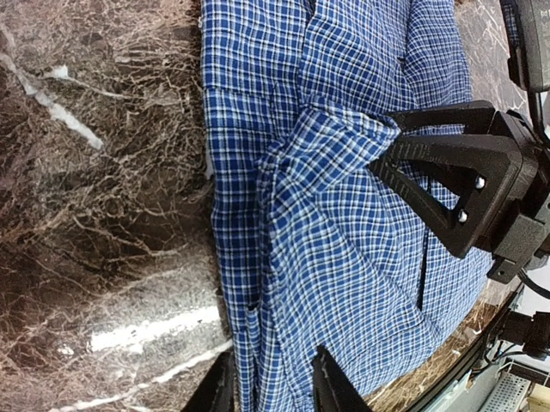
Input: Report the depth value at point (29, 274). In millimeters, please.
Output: I'd estimate 102mm.
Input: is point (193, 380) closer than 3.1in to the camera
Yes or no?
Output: no
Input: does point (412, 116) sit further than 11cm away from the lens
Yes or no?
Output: yes
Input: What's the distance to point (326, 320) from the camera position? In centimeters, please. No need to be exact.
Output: 16cm.
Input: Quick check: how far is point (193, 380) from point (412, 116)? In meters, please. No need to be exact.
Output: roughly 0.21m
